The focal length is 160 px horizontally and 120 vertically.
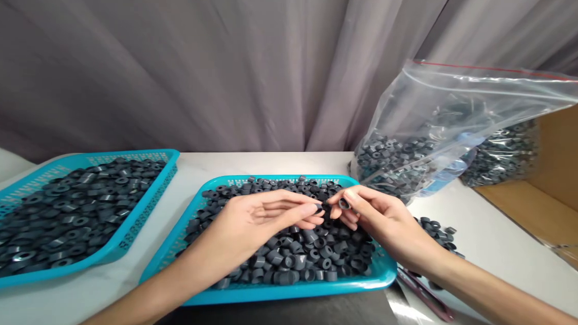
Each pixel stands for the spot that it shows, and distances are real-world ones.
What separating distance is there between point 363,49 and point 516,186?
20.35 inches

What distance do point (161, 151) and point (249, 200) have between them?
13.61 inches

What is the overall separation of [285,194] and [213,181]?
180mm

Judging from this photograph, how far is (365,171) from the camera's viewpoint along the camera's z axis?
0.30 metres

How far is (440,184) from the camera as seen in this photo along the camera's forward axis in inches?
11.35

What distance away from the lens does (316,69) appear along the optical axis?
0.31 metres

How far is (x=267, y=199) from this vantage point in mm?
180

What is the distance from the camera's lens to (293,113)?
1.195ft

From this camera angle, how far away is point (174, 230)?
244 millimetres

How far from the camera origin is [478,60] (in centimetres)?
24.0

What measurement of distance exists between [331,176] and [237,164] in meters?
0.27

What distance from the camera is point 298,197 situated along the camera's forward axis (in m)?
0.19

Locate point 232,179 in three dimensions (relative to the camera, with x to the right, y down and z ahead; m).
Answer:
(-0.102, 0.041, 0.327)

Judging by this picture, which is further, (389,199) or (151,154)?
(151,154)

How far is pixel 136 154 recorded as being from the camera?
40.8 cm

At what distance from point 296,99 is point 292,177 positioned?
0.21m

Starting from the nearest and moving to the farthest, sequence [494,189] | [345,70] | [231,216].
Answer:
[231,216] < [345,70] < [494,189]

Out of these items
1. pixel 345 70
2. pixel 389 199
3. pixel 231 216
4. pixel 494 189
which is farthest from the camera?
pixel 494 189

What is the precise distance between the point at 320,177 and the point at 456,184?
362 millimetres

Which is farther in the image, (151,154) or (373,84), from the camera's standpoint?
(151,154)

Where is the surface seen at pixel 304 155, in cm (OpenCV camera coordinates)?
(4.8, -3.0, 49.2)

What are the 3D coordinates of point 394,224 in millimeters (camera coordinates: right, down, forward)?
(115, 89, 168)

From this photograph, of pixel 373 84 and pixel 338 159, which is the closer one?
pixel 373 84
